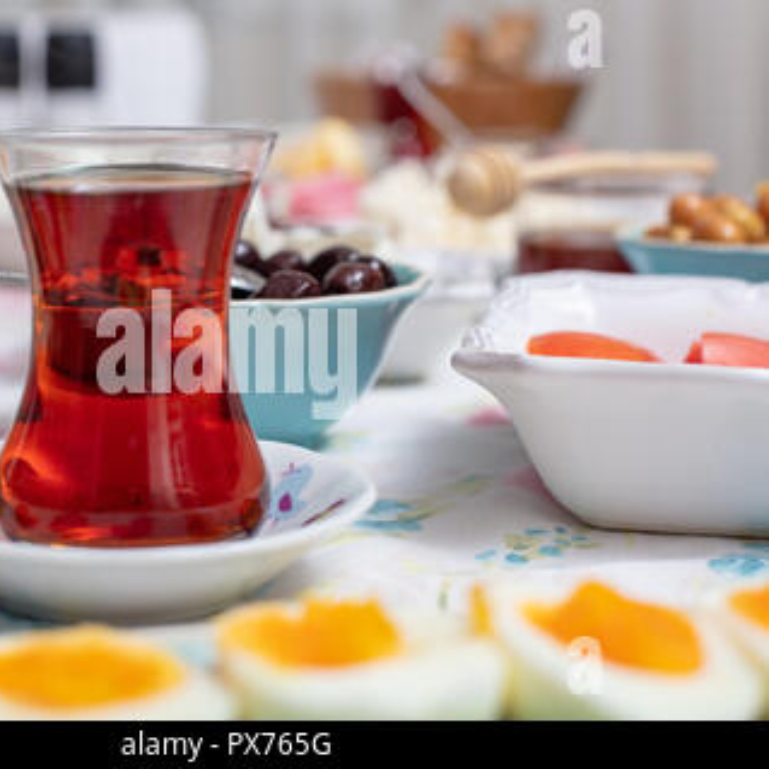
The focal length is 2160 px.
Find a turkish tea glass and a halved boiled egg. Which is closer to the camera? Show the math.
Turkish tea glass: pixel (131, 336), depth ~ 47.9 cm
Halved boiled egg: pixel (59, 681), depth ~ 41.4 cm
Compare the depths: 41.4 < 47.9
Answer: halved boiled egg
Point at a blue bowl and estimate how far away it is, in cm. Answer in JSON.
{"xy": [312, 355], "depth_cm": 58.7}
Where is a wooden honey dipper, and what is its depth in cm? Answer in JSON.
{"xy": [512, 174], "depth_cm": 84.3}
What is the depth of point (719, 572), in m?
0.49
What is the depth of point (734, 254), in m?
0.67
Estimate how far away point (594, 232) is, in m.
0.79
